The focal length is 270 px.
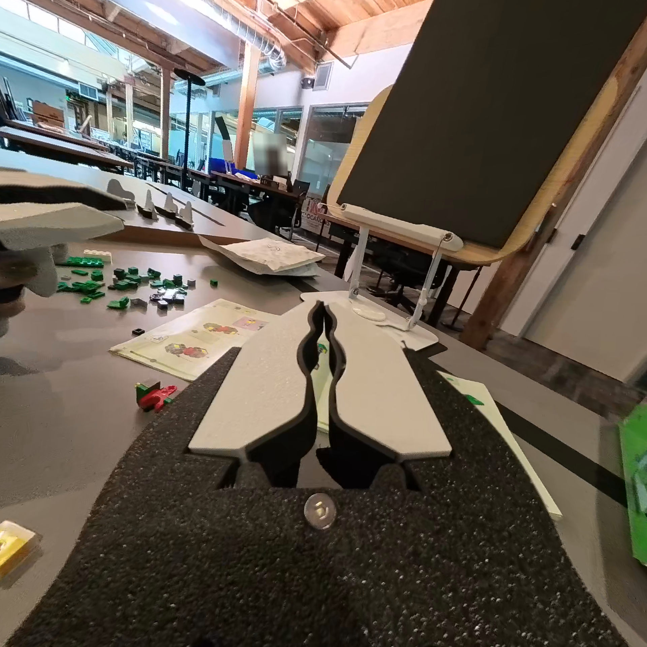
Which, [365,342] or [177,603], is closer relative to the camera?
[177,603]

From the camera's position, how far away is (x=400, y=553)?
44mm

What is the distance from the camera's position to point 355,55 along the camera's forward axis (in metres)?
4.411

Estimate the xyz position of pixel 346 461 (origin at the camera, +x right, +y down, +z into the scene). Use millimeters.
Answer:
(6, 38, 75)

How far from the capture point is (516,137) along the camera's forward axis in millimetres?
328

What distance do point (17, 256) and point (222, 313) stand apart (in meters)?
0.210

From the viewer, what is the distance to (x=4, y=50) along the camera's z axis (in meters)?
4.514

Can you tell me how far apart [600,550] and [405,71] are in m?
0.626

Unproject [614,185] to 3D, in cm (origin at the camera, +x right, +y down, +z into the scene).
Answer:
(271.5, -128.9, 253.0)

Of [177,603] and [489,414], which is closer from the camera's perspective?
[177,603]

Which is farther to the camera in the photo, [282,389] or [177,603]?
[282,389]

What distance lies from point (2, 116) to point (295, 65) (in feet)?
14.358

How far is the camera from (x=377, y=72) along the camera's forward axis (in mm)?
4170

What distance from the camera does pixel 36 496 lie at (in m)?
0.136

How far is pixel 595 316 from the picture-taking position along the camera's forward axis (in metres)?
2.776

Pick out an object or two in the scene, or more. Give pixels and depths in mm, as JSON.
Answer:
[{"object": "printed instruction booklet", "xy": [196, 336], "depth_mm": 299}]

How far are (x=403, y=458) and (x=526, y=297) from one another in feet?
12.579

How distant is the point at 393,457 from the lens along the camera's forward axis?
2.46 inches
